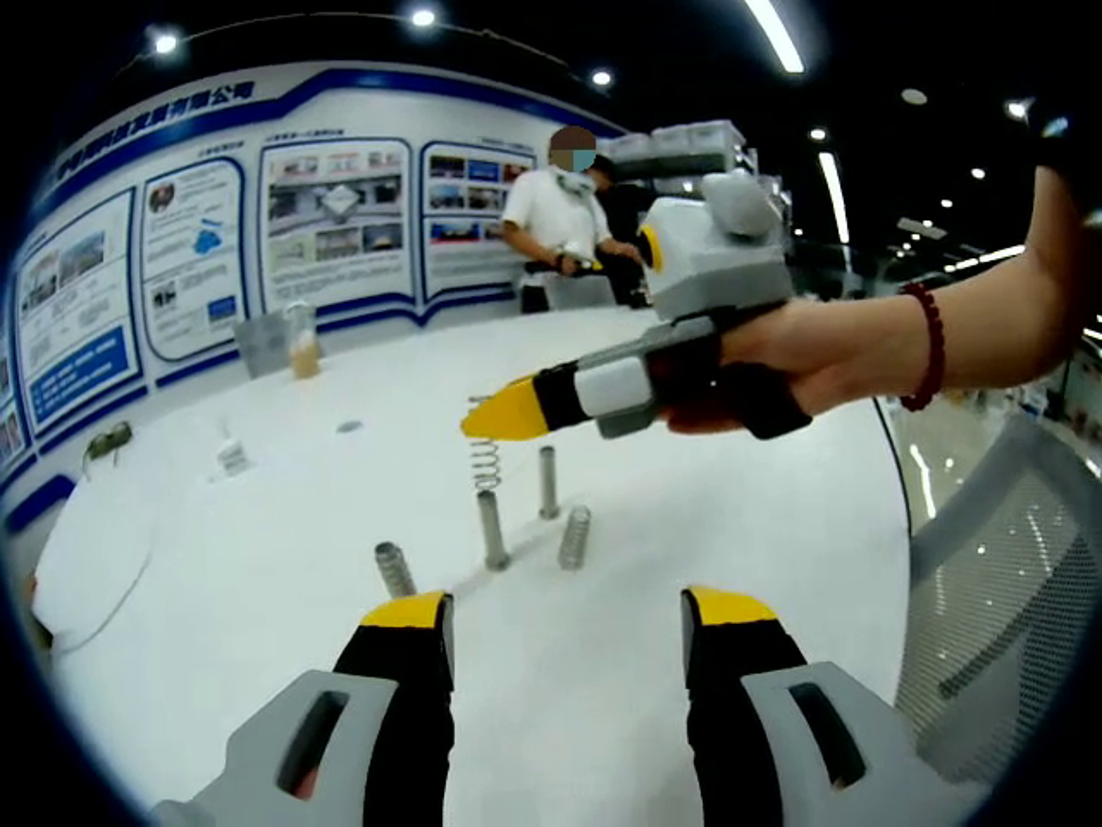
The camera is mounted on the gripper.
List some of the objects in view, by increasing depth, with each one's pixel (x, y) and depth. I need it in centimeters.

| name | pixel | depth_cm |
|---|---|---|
| metal rod | [390, 559] | 16.2 |
| metal rod | [496, 557] | 22.4 |
| metal rod | [550, 509] | 27.5 |
| clear plastic bottle | [300, 317] | 62.7 |
| gray mesh chair | [260, 340] | 113.7 |

